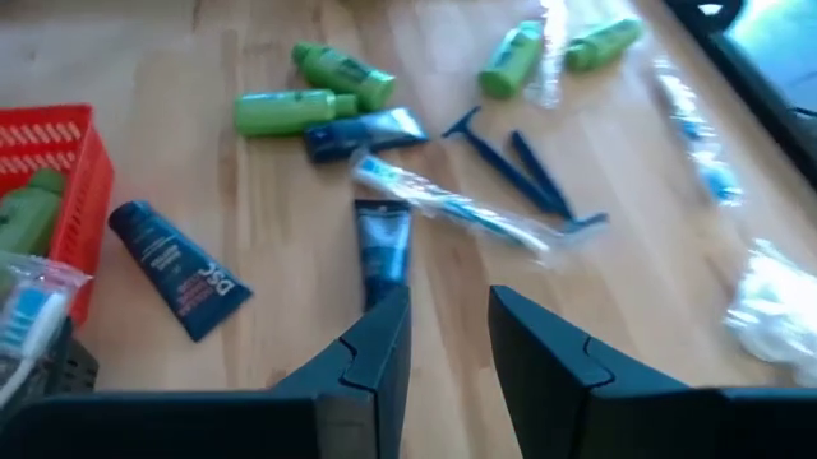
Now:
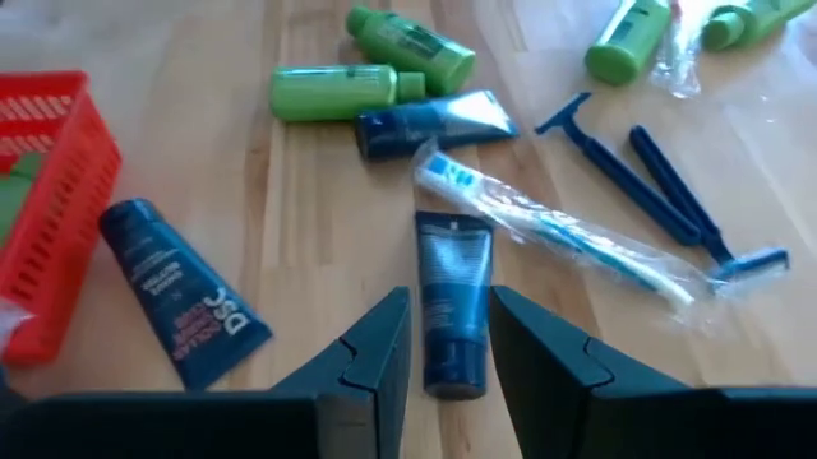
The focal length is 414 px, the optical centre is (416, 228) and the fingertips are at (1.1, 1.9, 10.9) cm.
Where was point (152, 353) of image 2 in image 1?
[161, 312]
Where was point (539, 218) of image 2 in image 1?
[443, 200]
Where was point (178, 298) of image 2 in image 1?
[178, 271]
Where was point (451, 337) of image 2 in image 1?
[381, 280]
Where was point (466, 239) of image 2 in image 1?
[391, 217]
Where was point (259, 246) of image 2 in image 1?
[235, 230]
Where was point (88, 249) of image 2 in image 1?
[98, 241]
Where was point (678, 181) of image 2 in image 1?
[541, 168]
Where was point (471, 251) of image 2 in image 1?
[395, 226]
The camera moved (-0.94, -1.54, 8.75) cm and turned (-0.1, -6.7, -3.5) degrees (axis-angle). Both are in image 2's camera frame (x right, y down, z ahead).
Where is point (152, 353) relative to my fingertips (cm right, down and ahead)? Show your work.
Same point in image 1: (161, 312)
Lens distortion: small
With the camera's turn undone = (161, 312) rotated by (0.1, 6.7, 3.5) degrees = (219, 293)
Parallax in x = 219 - 152 = 67 px
Pixels from centre = 219 - 416 = -197 px
Depth = (focal length × move right - pixels from centre × move ahead) / parallax = (414 × (-0.94) - (-197) × 8.75) / 67 = (-389.16 - (-1723.75)) / 67 = 1334.59 / 67 = 19.9 cm
Right of the camera ≈ -12.9 cm
Down from the camera ≈ 6.1 cm
Offset = (right, down, depth) - fingertips = (-12.9, 6.1, 19.9) - (1.1, 1.9, 10.9) = (-14.0, 4.2, 9.0) cm
Between the fingers? no
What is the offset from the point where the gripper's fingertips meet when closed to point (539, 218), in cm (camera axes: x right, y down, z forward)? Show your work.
Same point in image 1: (443, 200)
Lens distortion: small
With the camera's turn undone = (443, 200) rotated by (0.1, 6.7, 3.5) degrees = (494, 202)
Parallax in x = 494 - 539 = -45 px
Pixels from centre = 494 - 416 = 78 px
Depth = (focal length × move right - pixels from centre × move ahead) / parallax = (414 × (-0.94) - 78 × 8.75) / (-45) = (-389.16 - 682.5) / (-45) = -1071.66 / (-45) = 23.8 cm
Right of the camera = (x - centre x) × depth / focal length = (539 - 416) × 23.8 / 414 = 7.1 cm
Down from the camera = (y - centre y) × depth / focal length = (218 - 228) × 23.8 / 414 = -0.6 cm
Offset = (right, down, depth) - fingertips = (7.1, -0.6, 23.8) - (1.1, 1.9, 10.9) = (6.0, -2.5, 12.9) cm
Between the fingers? no
